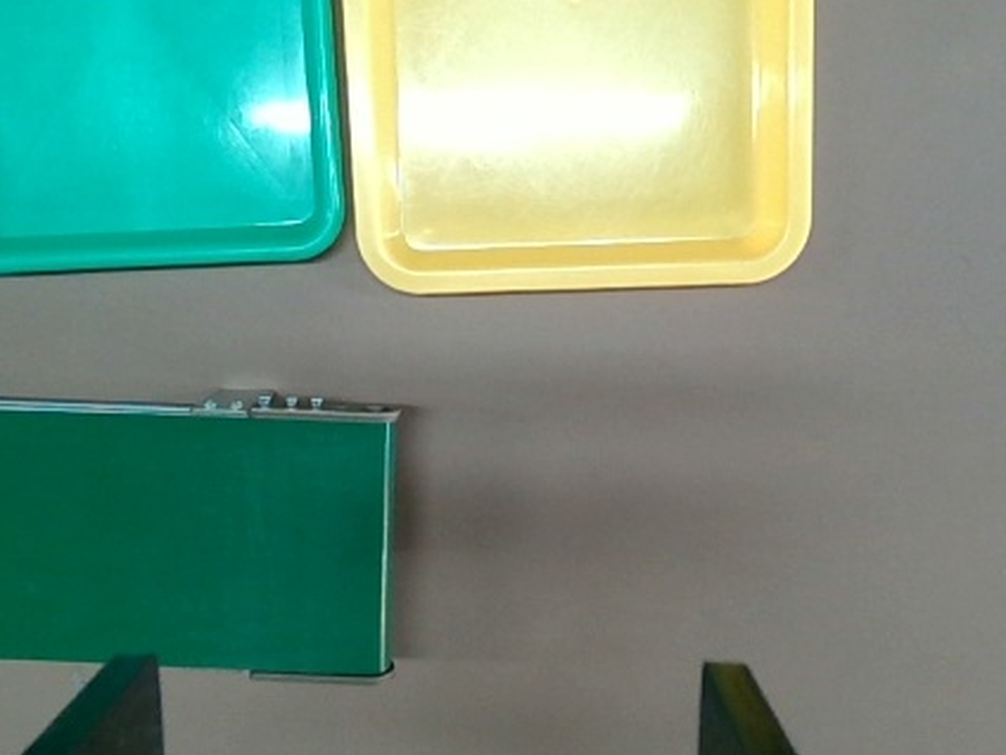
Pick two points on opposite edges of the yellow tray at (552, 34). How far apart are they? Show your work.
Actual span ≈ 26.5 cm
Edge pixels: (345, 34), (810, 34)
Span in the image = 810 - 345 = 465 px
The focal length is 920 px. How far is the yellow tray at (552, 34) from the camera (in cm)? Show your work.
Distance from the camera = focal length · actual span / span in the image = 920 · 26.5 / 465 = 52.4 cm
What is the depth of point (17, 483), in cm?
51.3
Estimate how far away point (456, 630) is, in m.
0.598
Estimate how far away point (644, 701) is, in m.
0.604
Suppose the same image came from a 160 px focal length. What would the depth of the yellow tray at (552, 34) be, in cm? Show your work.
Distance from the camera = focal length · actual span / span in the image = 160 · 26.5 / 465 = 9.1 cm
